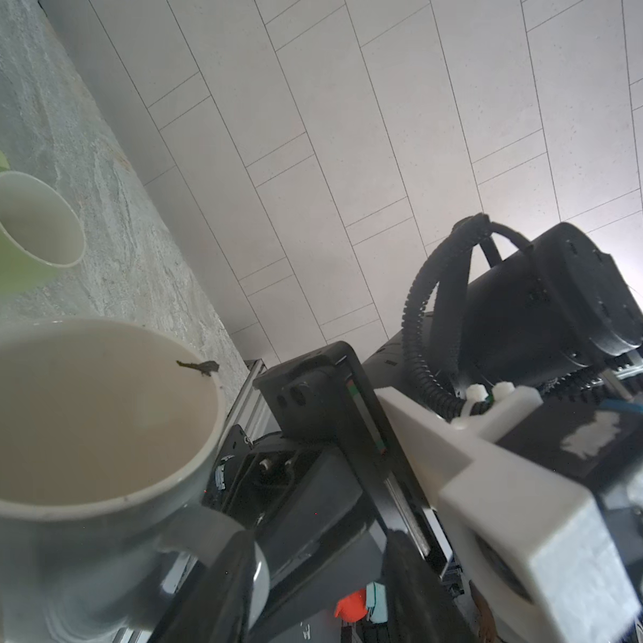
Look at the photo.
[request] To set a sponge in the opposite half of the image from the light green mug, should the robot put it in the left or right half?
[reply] Right.
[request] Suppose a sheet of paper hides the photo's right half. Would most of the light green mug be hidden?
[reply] No.
